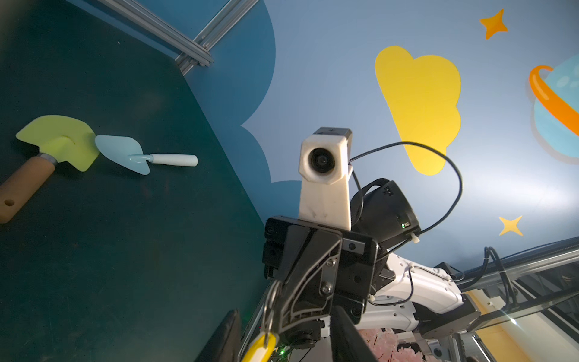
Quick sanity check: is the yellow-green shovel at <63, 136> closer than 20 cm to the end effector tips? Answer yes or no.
no
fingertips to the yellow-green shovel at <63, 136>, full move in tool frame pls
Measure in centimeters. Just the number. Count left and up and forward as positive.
30.4, 3.7, 23.2
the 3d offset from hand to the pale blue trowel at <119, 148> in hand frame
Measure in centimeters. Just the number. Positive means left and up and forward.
27.6, 0.8, 28.6
